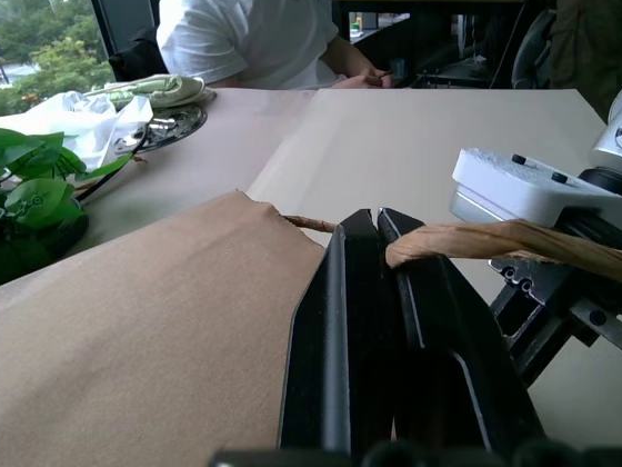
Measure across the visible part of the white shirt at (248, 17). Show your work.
Actual size: about 36.7 cm
Edges: (159, 8), (334, 27)
Size in pixels = sqrt((334 - 159)^2 + (27 - 8)^2) = 176 px
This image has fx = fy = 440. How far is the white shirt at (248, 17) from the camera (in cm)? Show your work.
Depth = focal length * actual size / size in pixels = 440 * 36.7 / 176 = 91.8 cm
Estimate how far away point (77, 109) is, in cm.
59.2
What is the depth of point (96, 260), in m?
0.218
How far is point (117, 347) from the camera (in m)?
0.168
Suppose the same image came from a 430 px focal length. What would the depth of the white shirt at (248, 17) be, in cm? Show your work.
Depth = focal length * actual size / size in pixels = 430 * 36.7 / 176 = 89.7 cm
